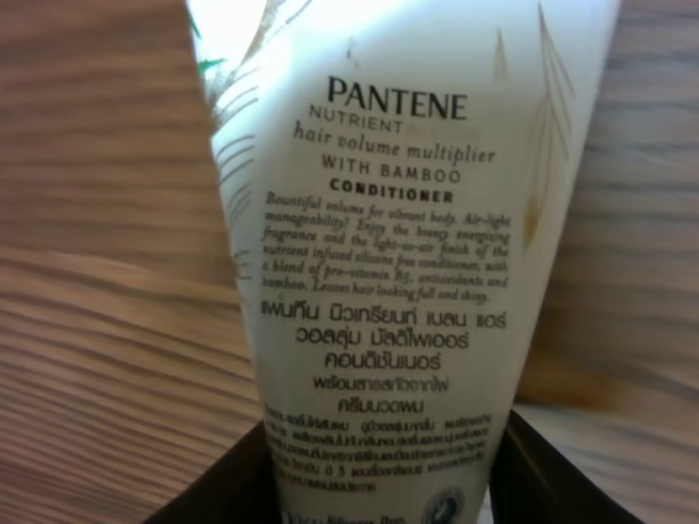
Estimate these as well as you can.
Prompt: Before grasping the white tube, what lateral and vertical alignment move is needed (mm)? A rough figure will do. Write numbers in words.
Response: two millimetres right / sixty-two millimetres up

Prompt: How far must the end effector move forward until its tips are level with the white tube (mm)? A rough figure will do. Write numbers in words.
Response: seven millimetres

